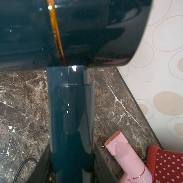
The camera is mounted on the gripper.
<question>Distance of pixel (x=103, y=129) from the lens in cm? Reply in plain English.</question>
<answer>Maybe 39.6 cm.</answer>
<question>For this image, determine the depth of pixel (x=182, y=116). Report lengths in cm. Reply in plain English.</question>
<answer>I'd estimate 48.3 cm.</answer>
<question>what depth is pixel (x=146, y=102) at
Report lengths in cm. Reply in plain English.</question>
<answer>About 55.6 cm.</answer>
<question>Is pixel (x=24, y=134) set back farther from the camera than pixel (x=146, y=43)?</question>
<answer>No.</answer>
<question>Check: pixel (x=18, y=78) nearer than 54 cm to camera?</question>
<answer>Yes.</answer>
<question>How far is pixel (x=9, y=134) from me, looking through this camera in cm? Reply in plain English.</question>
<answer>The depth is 22.8 cm.</answer>
